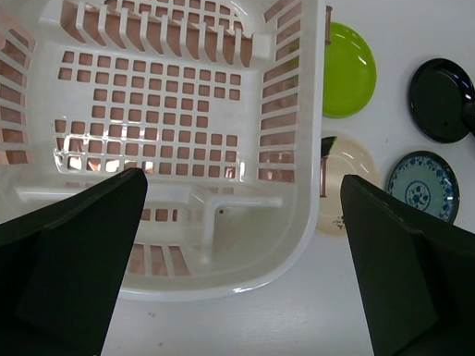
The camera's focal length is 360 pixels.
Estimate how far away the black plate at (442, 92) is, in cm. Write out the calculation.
True size ~ 14.9 cm
Edges: (442, 58), (442, 141)
Size in pixels = 141 - 58 = 83 px
Distance from the camera = focal length * true size / size in pixels = 360 * 14.9 / 83 = 64.6 cm
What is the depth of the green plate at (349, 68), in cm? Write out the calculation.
True size ~ 14.0 cm
Edges: (348, 116), (352, 30)
Size in pixels = sqrt((352 - 348)**2 + (116 - 30)**2) = 86 px
Distance from the camera = focal length * true size / size in pixels = 360 * 14.0 / 86 = 58.6 cm
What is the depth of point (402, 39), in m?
0.634
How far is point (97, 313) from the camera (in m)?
0.109
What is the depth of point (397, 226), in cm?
8.9
